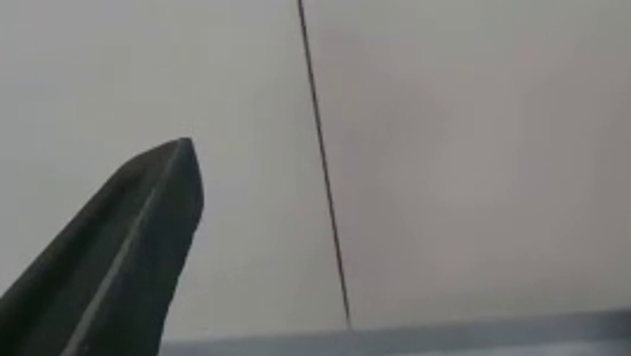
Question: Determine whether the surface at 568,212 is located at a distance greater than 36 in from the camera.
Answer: Nope.

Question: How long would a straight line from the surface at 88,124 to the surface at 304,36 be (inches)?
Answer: 7.4 in.

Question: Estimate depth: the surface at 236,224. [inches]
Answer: 28.1 in.

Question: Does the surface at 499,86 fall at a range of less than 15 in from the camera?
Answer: Nope.

